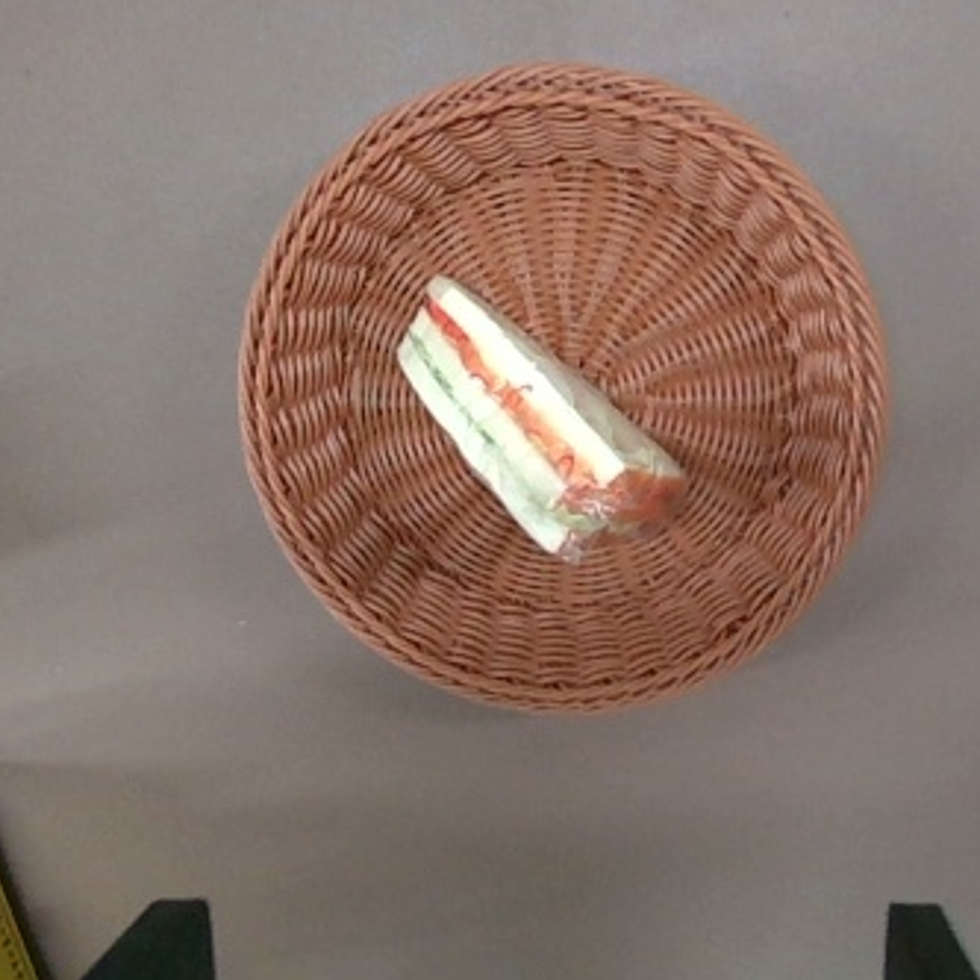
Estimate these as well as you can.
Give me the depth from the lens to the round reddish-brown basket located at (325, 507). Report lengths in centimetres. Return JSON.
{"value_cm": 54.5}
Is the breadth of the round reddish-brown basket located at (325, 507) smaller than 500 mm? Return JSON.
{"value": true}
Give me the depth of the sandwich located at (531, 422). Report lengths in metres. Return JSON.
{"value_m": 0.470}
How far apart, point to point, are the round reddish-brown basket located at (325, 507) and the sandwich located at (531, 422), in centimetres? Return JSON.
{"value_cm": 13.4}
